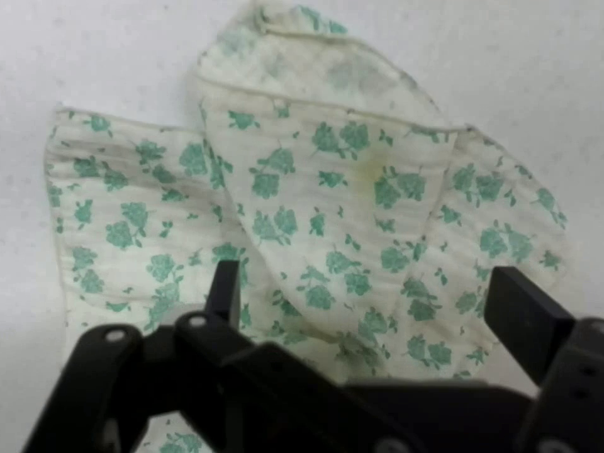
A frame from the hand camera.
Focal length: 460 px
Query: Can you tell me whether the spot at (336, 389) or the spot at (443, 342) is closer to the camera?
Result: the spot at (336, 389)
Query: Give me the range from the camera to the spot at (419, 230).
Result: about 0.233 m
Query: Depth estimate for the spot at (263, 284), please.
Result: about 0.252 m
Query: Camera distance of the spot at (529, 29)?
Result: about 0.217 m
